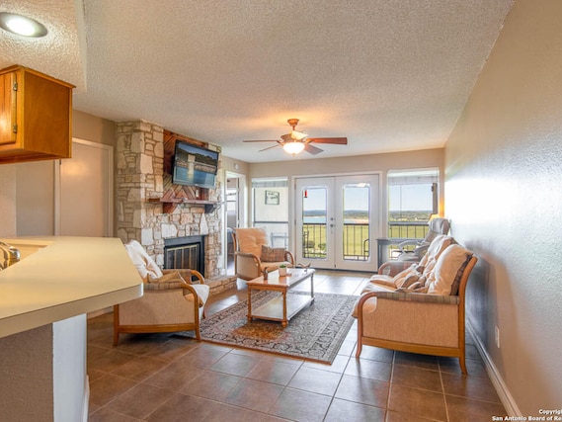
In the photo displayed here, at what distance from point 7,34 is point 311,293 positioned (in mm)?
3956

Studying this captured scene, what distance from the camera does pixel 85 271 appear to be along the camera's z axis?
3.77 feet

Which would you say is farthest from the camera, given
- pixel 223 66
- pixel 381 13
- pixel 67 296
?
pixel 223 66

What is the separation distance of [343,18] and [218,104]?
1869 millimetres

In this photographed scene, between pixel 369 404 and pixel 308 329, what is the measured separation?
131cm

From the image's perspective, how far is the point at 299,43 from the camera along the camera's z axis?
2330 millimetres

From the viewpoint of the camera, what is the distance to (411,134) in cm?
510

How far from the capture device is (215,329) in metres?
3.35

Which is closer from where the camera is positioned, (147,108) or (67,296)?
(67,296)

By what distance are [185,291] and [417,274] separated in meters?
2.28

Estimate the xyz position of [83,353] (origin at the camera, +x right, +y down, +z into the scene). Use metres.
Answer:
(-1.14, 0.82, 1.81)

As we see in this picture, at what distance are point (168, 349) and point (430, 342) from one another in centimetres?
223

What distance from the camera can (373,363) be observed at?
2703 millimetres

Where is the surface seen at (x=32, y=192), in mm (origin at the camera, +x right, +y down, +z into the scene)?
(-2649, -199, 3318)

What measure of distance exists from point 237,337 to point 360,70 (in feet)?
8.88

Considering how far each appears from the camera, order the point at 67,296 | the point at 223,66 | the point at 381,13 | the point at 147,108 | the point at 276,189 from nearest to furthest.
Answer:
the point at 67,296 < the point at 381,13 < the point at 223,66 < the point at 147,108 < the point at 276,189

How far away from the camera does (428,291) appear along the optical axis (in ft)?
8.96

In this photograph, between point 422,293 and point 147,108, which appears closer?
point 422,293

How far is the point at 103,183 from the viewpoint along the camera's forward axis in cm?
411

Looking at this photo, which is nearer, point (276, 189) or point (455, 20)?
point (455, 20)

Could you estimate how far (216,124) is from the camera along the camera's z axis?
4.36 metres

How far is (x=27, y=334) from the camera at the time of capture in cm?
87

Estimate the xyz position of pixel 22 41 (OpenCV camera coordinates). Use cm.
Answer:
(-159, -104, 192)
